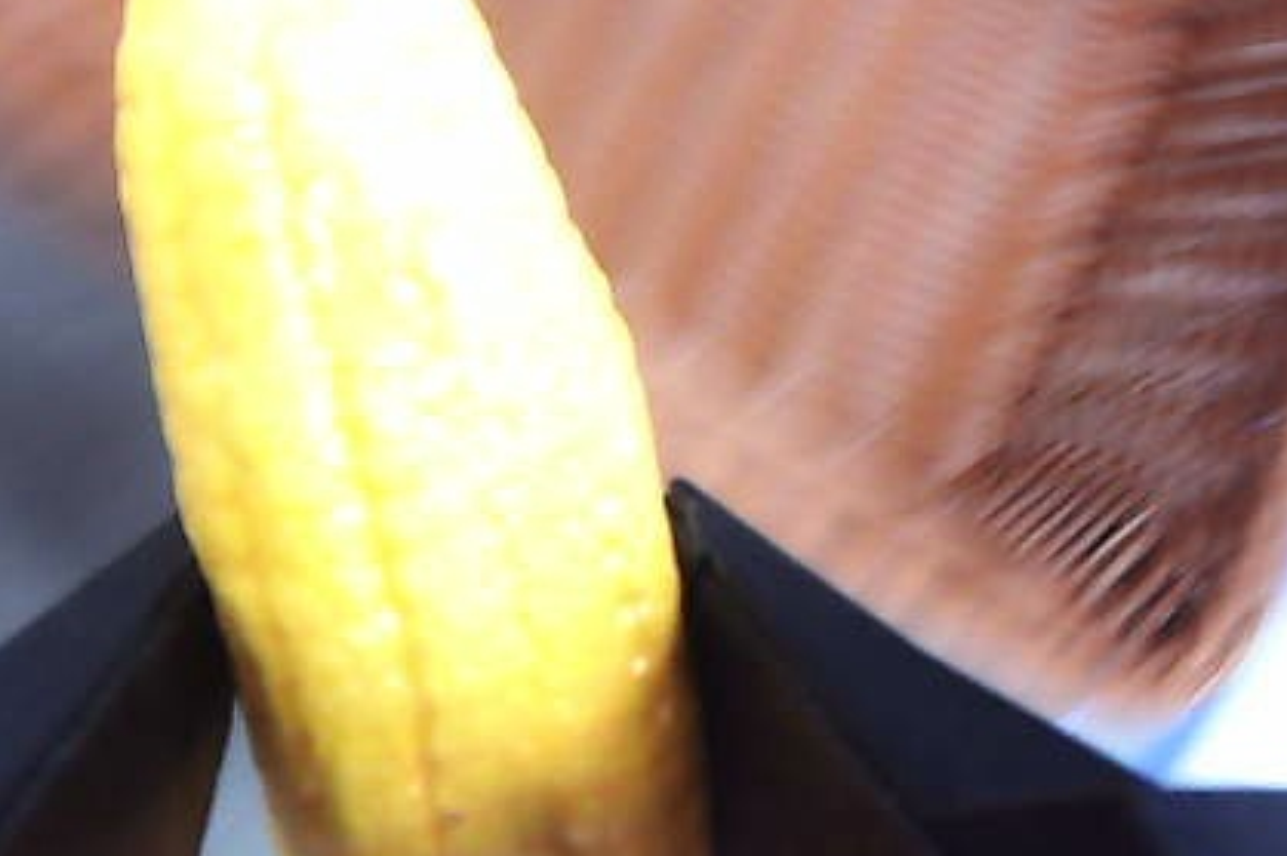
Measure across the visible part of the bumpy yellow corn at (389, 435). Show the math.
Actual size ≈ 3.5 cm
Opposite edges: (175, 476), (641, 388)
Size in pixels = sqrt((641 - 175)^2 + (476 - 388)^2) = 474 px
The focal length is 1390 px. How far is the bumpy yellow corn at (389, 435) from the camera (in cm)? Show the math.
Depth = focal length * actual size / size in pixels = 1390 * 3.5 / 474 = 10.3 cm
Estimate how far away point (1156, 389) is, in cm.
31.7
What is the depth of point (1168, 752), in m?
0.341
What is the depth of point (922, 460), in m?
0.334
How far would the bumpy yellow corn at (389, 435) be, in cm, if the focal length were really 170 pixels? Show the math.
Depth = focal length * actual size / size in pixels = 170 * 3.5 / 474 = 1.3 cm
